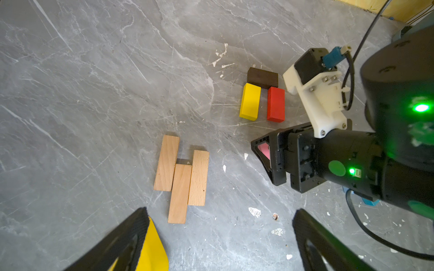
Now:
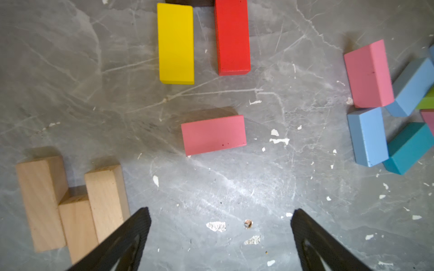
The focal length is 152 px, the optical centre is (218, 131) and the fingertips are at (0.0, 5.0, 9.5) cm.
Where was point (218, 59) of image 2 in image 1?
[268, 112]
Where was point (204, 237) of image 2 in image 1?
[246, 218]
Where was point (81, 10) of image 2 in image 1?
[210, 77]
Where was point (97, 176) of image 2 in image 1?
[200, 153]
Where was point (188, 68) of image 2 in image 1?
[255, 111]
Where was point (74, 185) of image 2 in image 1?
[180, 157]
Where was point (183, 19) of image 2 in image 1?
[256, 91]
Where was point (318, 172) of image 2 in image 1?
[320, 191]
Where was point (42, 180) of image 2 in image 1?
[173, 147]
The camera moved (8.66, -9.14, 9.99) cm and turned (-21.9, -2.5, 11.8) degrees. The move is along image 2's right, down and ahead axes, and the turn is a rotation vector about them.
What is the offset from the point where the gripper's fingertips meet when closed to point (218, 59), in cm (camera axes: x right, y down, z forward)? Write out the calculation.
Same point in image 1: (268, 112)
Lens distortion: small
Corrected for the turn = (268, 112) rotated by (21.9, 2.5, -11.8) degrees = (271, 33)
Parallax in x = 271 - 218 = 53 px
Pixels from centre = 271 - 218 = 53 px
Depth = (focal length * move right - pixels from centre * move ahead) / parallax = (152 * 8.66 - 53 * 9.99) / 53 = (1316.32 - 529.47) / 53 = 786.85 / 53 = 14.8 cm
Right of the camera ~ 0.0 cm
Down from the camera ~ -6.6 cm
From the fingertips = (right, down, depth) - fingertips = (0.0, -6.6, 14.8) - (0.0, 5.0, 9.5) = (0.0, -11.6, 5.3) cm
Between the fingers? no
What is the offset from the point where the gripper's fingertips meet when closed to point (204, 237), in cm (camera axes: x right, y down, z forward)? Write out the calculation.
Same point in image 1: (246, 218)
Lens distortion: small
Corrected for the turn = (246, 218) rotated by (21.9, 2.5, -11.8) degrees = (259, 146)
Parallax in y = 146 - 237 = -91 px
Pixels from centre = 146 - 131 = 15 px
Depth = (focal length * move down - pixels from centre * move ahead) / parallax = (152 * (-9.14) - 15 * 9.99) / (-91) = (-1389.28 - 149.85) / (-91) = -1539.13 / (-91) = 16.9 cm
Right of the camera ~ -1.5 cm
Down from the camera ~ 11.1 cm
From the fingertips = (right, down, depth) - fingertips = (-1.5, 11.1, 16.9) - (0.0, 5.0, 9.5) = (-1.5, 6.1, 7.4) cm
Between the fingers? no
